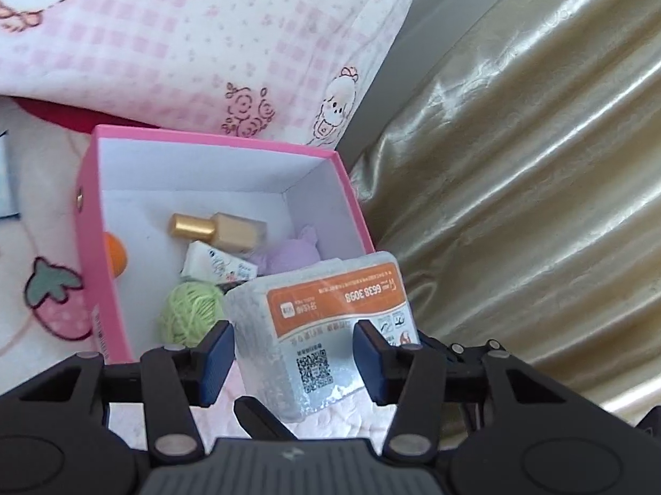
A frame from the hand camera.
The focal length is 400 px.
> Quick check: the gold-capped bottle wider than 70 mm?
No.
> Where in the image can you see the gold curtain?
554,174
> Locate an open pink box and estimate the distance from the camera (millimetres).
228,150, 394 mm
